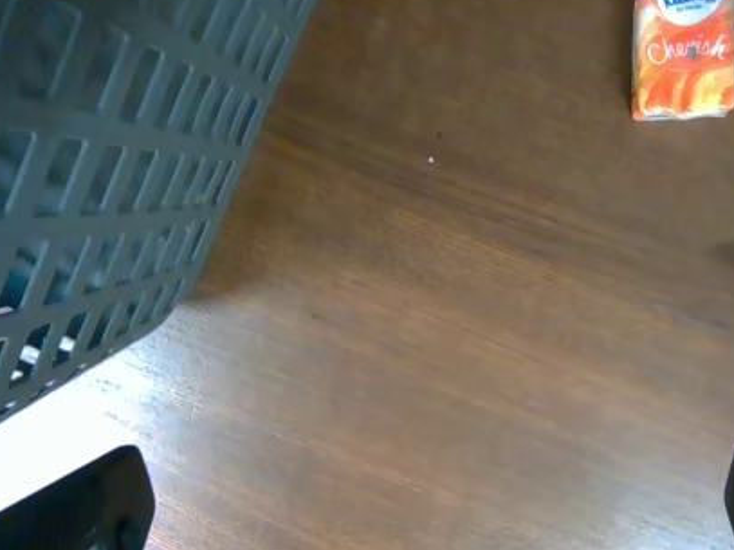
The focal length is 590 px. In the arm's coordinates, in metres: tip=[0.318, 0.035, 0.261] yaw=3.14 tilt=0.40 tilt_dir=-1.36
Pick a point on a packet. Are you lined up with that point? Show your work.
Packet: pixel (684, 0)
Where the gripper would land: (481, 298)
Gap right in the picture ≈ 0.109 m
Gap up in the picture ≈ 0.167 m
Picture right, in the arm's axes = (cos(yaw), sin(yaw)) = (cos(3.14), sin(3.14)) = (-1.000, 0.002)
Picture up, in the arm's axes = (-sin(yaw), cos(yaw)) = (-0.002, -1.000)
Move = gap right * picture right + gap up * picture up = 0.109 * (-1.000, 0.002) + 0.167 * (-0.002, -1.000) = (-0.109, -0.167) m
Target = tip + move = (0.318, 0.035) + (-0.109, -0.167) = (0.209, -0.132) m
Distance to move = sqrt((-0.109)^2 + (-0.167)^2) = 0.199 m
Lined up (within 0.02 m)? 0.199 >= 0.02, so no
